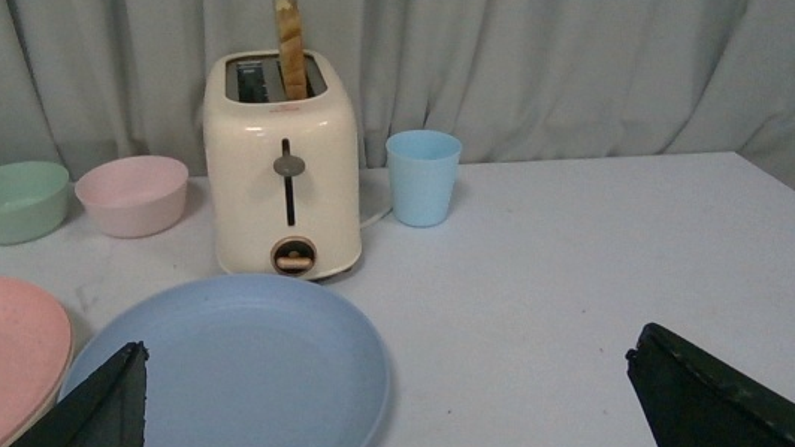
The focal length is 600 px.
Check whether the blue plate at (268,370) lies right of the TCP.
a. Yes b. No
b
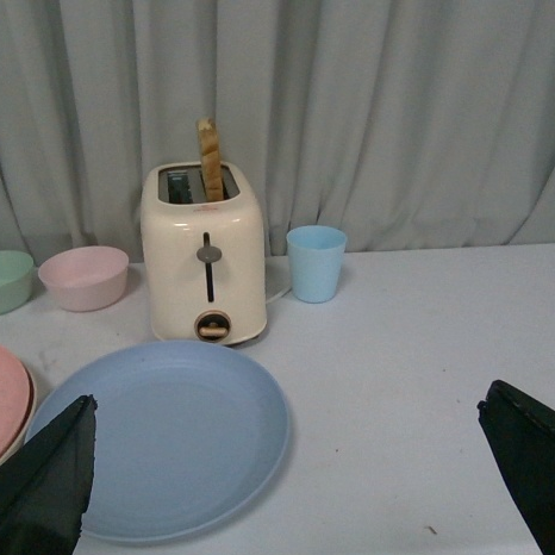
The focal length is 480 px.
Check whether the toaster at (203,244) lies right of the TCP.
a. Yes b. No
b
